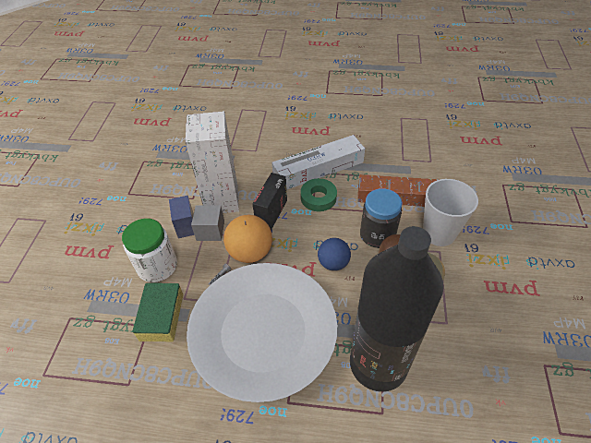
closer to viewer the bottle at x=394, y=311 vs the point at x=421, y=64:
bottle at x=394, y=311
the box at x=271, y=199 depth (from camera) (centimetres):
81.1
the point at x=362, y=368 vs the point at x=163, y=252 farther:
point at x=163, y=252
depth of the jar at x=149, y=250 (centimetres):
72.2
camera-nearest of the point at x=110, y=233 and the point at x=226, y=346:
point at x=226, y=346
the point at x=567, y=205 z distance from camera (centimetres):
87.6
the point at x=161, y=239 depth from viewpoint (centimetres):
73.3
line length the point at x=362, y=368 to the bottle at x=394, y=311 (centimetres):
18.4
